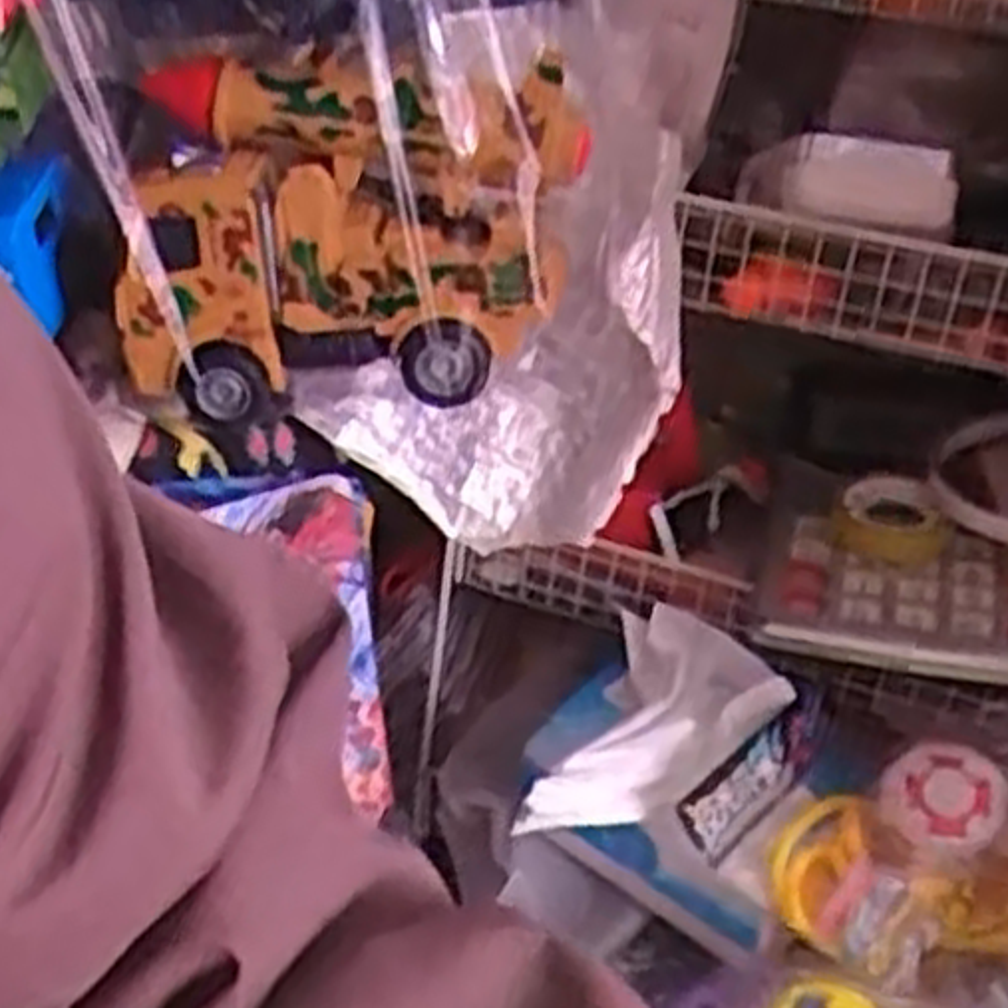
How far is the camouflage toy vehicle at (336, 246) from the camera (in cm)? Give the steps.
Edge pixels: (118, 270), (561, 267)
Physical size ≈ 14.5 cm
Size in the image = √((561 − 118)² + (270 − 267)²) = 443 px
Focal length ≈ 1520 px
Depth = focal length × physical size / size in the image = 1520 × 14.5 / 443 = 49.8 cm
